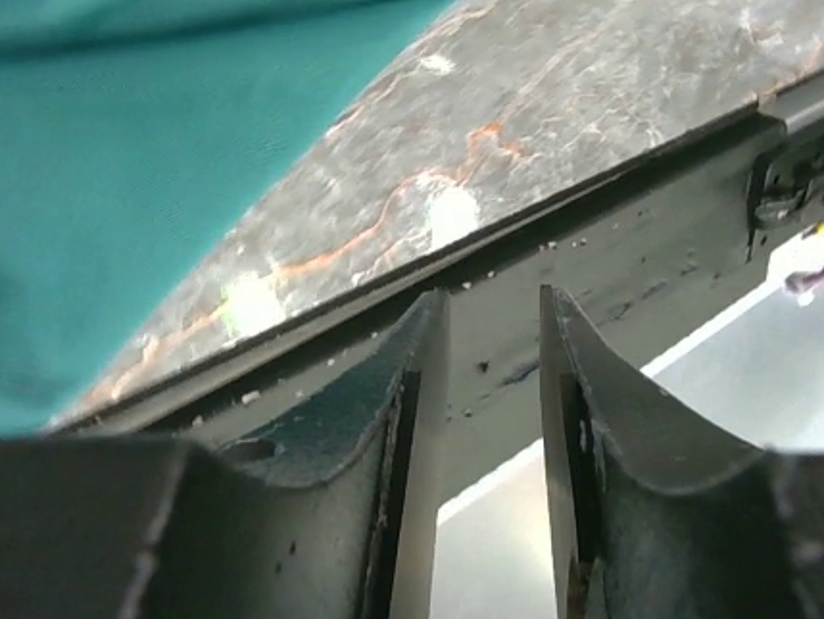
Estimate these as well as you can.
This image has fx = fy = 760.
- Give the horizontal offset in the image from the fingertips to the fabric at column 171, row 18. Use inches.
- Left by 2.9 inches
- Compute the depth of the fabric in camera coordinates. Use inches.
- Approx. 6.7 inches
